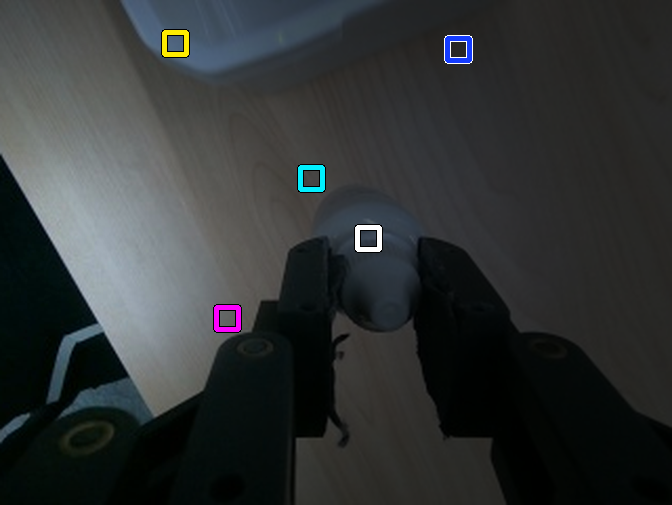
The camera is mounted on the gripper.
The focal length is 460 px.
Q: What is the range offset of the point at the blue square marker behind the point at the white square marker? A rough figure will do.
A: It's 0.13 m farther away.
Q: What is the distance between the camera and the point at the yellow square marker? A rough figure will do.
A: Around 0.12 m.
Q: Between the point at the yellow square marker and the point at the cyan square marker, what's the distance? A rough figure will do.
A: Around 0.14 m, point to point.
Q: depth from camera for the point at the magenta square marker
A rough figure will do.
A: Estimated at 0.27 m.
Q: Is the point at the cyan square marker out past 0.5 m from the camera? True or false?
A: false
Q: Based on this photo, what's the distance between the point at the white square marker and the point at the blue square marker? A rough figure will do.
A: roughly 0.18 m
